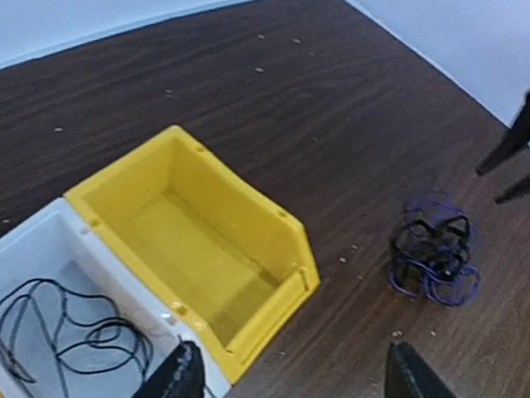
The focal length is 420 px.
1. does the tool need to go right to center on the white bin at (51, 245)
No
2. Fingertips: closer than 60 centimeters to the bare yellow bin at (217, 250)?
Yes
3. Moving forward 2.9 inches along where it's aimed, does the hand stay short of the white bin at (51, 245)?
Yes
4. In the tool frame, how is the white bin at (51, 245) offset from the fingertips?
Left by 18.6 centimeters; down by 10.1 centimeters; forward by 16.2 centimeters
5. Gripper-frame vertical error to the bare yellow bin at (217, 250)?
Down by 15.5 centimeters
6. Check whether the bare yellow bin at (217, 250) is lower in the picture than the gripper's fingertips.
No
